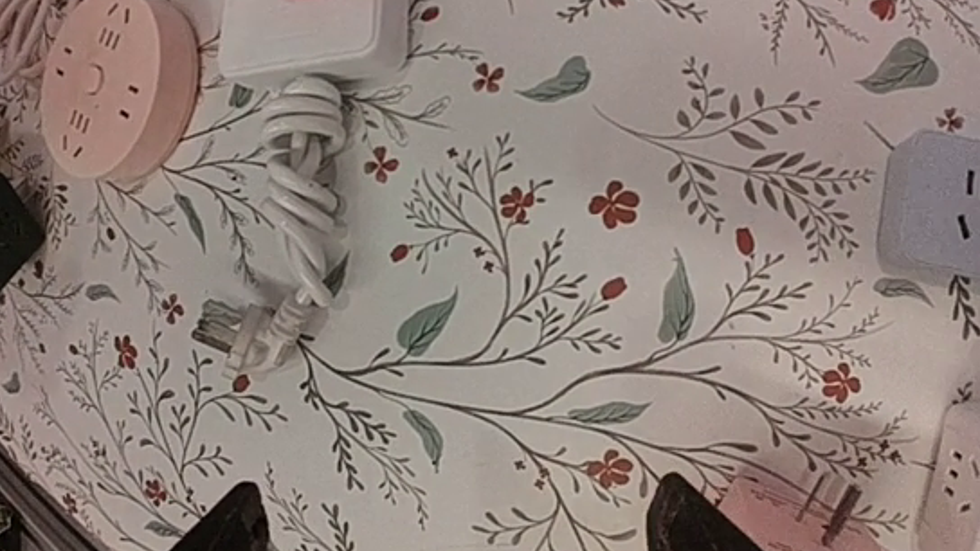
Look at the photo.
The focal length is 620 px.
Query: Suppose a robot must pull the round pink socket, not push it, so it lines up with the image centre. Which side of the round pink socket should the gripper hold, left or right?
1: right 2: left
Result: 1: right
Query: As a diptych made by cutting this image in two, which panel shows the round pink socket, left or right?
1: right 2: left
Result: 2: left
